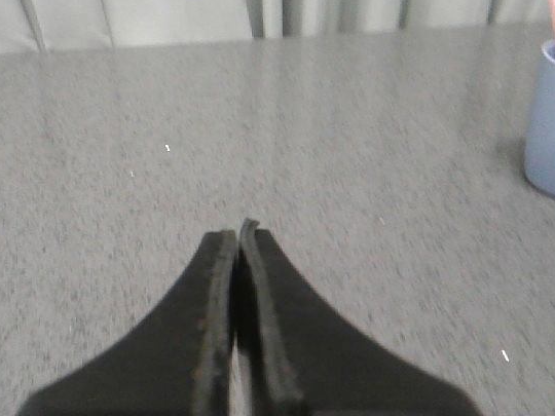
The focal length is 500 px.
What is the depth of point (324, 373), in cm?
6.3
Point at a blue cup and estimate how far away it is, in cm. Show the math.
Location: (545, 138)
Edges: (544, 43), (544, 190)
Size in the image = 190 - 43 = 147 px
Physical size: about 11.2 cm
Depth = focal length * physical size / size in the image = 500 * 11.2 / 147 = 38.1 cm
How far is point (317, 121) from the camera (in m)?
0.505
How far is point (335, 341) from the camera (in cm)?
7.2
